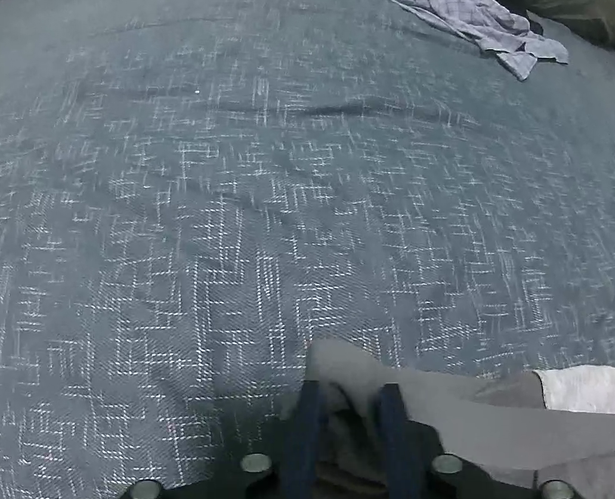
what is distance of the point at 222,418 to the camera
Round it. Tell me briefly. Maybe 13 centimeters.
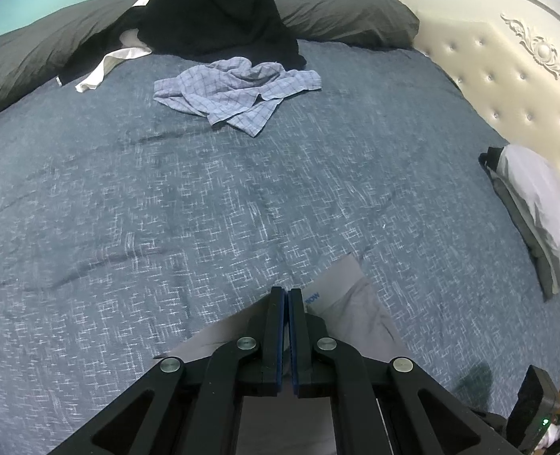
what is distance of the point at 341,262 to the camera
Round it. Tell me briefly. Maybe 26 centimeters.
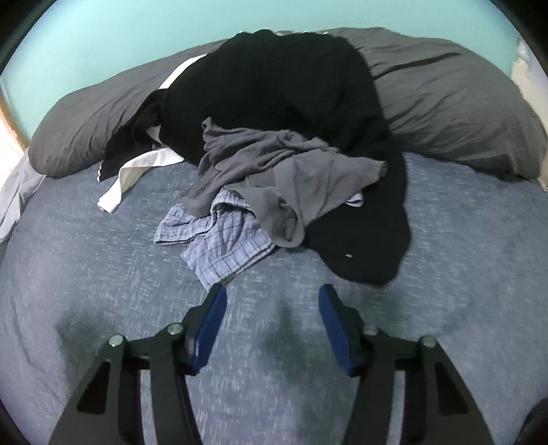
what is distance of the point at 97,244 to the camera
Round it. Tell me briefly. Maybe 28 centimeters.
